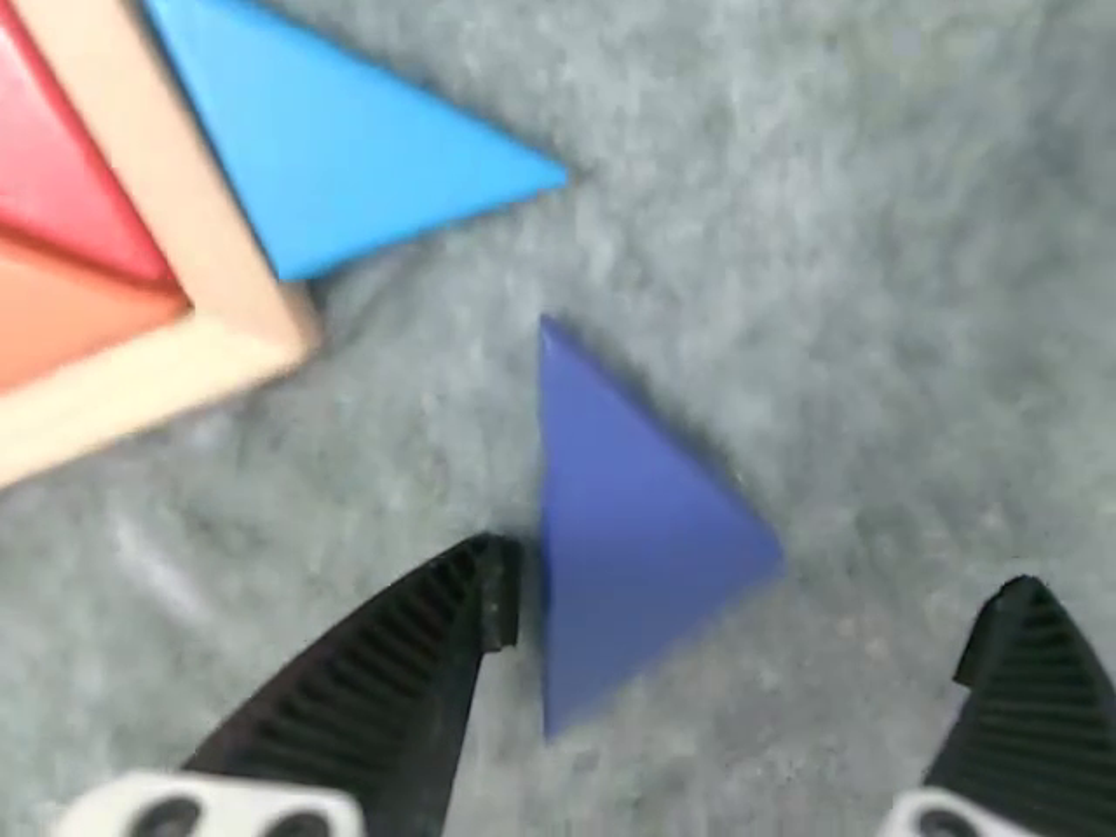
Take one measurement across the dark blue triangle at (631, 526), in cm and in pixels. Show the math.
Physical size ≈ 3.3 cm
Opposite edges: (541, 526), (769, 526)
Apparent size = 769 − 541 = 228 px
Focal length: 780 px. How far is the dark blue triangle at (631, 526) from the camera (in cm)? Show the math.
Distance = focal length × physical size / apparent size = 780 × 3.3 / 228 = 11.3 cm
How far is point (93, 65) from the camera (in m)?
0.079
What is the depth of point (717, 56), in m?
0.093
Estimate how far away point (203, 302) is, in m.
0.089
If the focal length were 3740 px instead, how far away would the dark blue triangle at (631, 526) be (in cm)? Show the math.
Distance = focal length × physical size / apparent size = 3740 × 3.3 / 228 = 54.1 cm
